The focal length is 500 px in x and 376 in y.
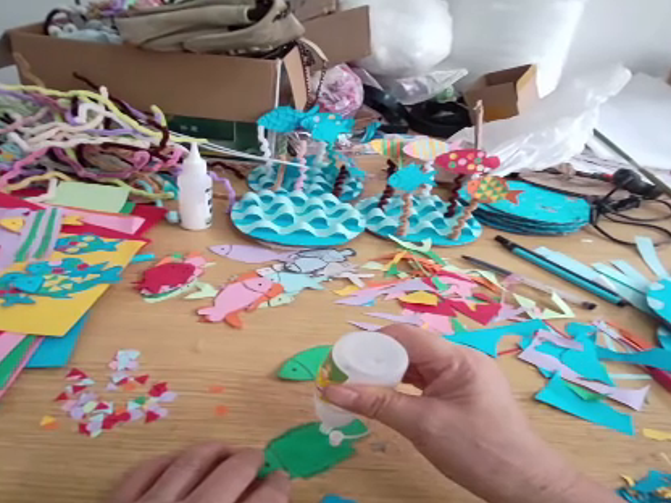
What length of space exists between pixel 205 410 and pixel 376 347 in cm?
14.7

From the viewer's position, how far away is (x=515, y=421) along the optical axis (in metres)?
0.222

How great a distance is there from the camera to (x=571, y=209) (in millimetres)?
616

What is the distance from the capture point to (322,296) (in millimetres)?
435

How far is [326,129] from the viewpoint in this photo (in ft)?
2.073

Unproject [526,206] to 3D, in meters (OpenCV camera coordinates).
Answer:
(0.228, -0.071, 0.616)

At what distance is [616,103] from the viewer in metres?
1.092

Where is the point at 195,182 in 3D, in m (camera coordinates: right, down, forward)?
(-0.136, -0.087, 0.483)

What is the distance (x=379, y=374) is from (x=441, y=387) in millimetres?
30

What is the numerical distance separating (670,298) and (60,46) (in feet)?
2.391

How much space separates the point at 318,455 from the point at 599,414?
7.75 inches

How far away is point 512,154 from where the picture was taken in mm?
711

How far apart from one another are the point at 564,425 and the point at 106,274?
361 mm

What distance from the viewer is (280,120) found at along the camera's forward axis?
0.622m

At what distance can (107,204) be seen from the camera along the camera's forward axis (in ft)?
1.694

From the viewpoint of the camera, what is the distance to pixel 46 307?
36.2cm

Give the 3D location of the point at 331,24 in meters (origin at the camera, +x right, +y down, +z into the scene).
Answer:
(-0.008, -0.489, 0.828)
